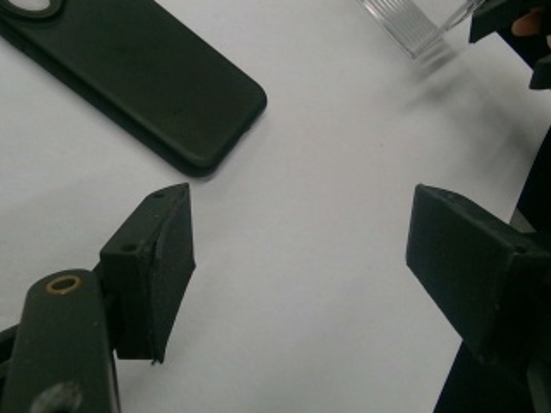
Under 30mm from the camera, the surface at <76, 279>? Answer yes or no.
no
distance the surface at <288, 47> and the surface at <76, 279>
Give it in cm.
23.6cm
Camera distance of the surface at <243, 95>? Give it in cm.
20.6cm
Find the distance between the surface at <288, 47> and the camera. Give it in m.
0.264m
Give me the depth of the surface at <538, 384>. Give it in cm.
6.7cm
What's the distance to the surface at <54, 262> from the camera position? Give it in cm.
13.5cm
